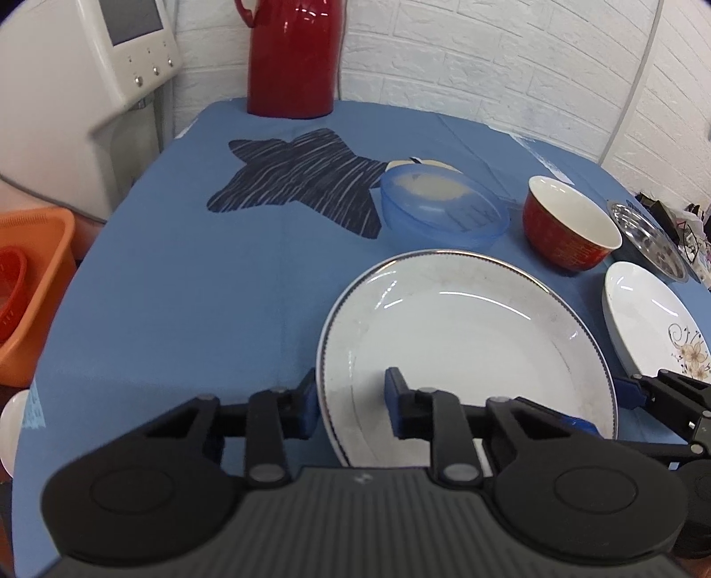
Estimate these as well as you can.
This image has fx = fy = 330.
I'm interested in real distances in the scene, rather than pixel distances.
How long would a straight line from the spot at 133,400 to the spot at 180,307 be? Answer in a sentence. The straight-line distance between the spot at 133,400 and the spot at 180,307 is 6.8 cm.
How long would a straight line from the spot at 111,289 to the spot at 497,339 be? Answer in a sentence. The straight-line distance between the spot at 111,289 and the spot at 497,339 is 26.3 cm.
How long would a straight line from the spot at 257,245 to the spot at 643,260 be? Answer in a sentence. The straight-line distance between the spot at 257,245 and the spot at 643,260 is 38.1 cm.
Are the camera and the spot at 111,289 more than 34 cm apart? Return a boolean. false
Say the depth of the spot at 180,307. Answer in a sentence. From where the picture was taken, the spot at 180,307 is about 18.5 cm away.
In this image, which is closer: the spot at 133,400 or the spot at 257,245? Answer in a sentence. Checking the spot at 133,400 against the spot at 257,245, the one with less depth is the spot at 133,400.
